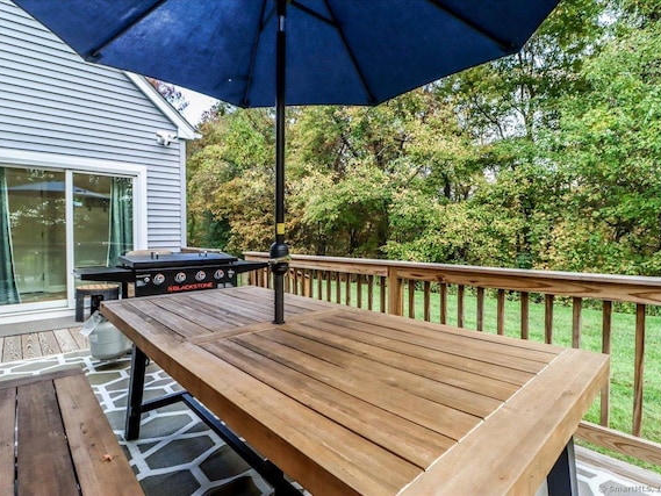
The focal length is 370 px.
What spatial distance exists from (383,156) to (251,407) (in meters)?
8.34

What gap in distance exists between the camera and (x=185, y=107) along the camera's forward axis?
13492mm

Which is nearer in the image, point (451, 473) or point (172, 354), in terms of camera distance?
point (451, 473)

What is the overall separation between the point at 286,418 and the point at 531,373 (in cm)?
67

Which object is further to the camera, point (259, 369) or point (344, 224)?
point (344, 224)

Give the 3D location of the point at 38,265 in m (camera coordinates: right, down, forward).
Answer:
(-3.89, 0.23, 4.95)

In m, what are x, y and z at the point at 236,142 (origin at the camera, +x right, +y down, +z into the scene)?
(-2.70, -3.04, 10.68)

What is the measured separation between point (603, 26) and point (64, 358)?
29.7ft

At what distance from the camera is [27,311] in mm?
4748

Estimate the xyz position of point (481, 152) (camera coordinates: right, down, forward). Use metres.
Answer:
(3.05, -1.92, 7.50)

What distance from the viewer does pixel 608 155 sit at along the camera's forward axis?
594 cm

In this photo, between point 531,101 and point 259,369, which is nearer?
point 259,369

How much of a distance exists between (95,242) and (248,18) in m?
4.71

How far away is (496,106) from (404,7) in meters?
6.95

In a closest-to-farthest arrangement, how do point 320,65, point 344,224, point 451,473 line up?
point 451,473
point 320,65
point 344,224

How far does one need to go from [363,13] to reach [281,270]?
1253 millimetres

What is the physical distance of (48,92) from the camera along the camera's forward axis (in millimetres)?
4841

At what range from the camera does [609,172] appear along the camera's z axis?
603 cm

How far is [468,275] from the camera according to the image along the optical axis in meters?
2.39

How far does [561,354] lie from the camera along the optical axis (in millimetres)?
1152

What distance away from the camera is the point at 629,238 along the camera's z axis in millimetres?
6231

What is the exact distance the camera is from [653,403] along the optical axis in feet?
9.37

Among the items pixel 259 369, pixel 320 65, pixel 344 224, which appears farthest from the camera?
pixel 344 224
